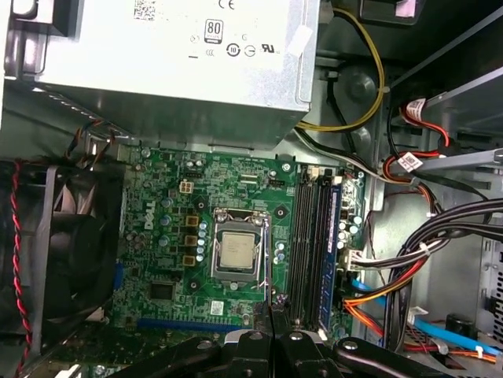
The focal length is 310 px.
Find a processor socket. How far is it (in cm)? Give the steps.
Pixel: (237, 253)
Edges: (238, 283), (241, 209)
Size in pixels = √((241 − 238)² + (283 − 209)²) = 74 px
Actual size ≈ 6.8 cm
Depth = focal length × actual size ÷ size in pixels = 310 × 6.8 ÷ 74 = 28.5 cm
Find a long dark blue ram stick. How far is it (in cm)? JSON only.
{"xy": [334, 252], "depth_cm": 26.7}
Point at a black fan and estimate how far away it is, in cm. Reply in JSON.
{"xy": [71, 252], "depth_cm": 17.7}
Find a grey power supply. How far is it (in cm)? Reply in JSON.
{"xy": [181, 64], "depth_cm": 15.1}
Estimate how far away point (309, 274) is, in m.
0.294
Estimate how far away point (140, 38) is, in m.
0.150
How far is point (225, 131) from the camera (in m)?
0.225
